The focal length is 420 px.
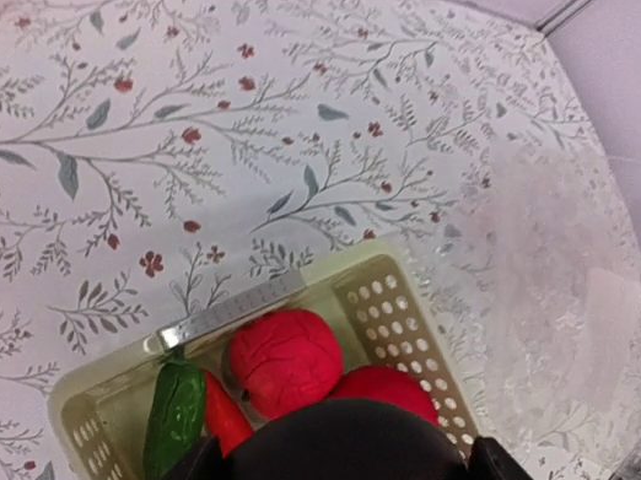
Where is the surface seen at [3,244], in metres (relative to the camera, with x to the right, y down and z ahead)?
(-0.215, 0.002, 0.228)

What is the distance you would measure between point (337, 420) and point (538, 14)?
84.8 centimetres

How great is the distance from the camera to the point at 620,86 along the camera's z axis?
0.59 m

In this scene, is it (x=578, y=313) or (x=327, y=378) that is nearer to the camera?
(x=327, y=378)

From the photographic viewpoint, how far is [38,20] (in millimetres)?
280

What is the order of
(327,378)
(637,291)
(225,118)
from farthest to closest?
(637,291) > (225,118) > (327,378)

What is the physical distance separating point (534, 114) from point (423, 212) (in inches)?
11.83

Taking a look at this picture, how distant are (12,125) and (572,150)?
68.5 centimetres

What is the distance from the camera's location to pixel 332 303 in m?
0.31

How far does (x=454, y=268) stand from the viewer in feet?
1.22

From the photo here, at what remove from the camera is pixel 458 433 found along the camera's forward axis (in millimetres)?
248

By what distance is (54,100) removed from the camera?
270 mm

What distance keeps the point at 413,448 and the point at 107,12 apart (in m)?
0.40

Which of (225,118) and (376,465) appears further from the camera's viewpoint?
(225,118)

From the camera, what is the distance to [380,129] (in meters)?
0.39

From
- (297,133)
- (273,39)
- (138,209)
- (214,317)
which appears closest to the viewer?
(214,317)

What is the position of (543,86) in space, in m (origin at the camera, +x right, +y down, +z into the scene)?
(0.352, -0.248, 0.573)

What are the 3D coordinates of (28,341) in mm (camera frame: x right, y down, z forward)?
(-188, 64, 219)

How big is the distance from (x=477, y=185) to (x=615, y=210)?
1.110 feet

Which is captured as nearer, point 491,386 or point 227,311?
point 227,311

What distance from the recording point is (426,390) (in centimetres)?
26.1

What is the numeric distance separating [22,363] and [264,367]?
0.526 feet

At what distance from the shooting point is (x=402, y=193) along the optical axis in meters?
0.38
